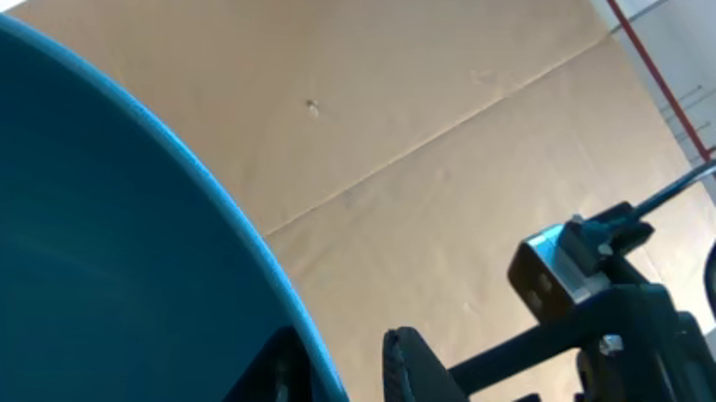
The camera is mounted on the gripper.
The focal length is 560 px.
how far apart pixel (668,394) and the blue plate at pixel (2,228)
Straight line: 7.6in.
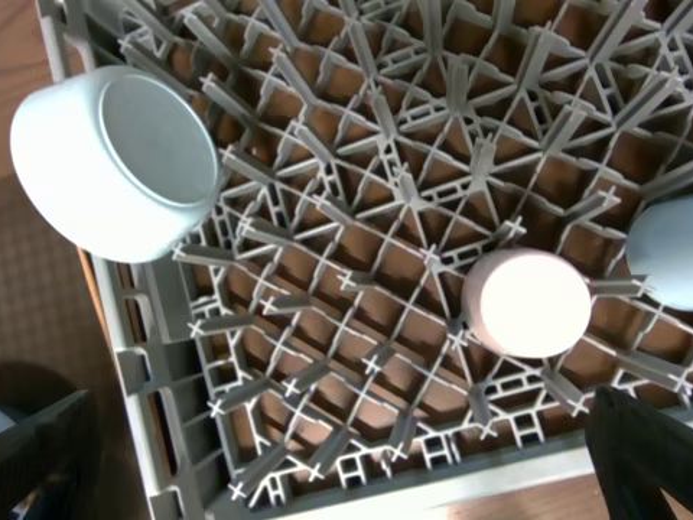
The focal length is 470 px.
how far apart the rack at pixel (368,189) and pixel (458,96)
Straight line: 3.9in.
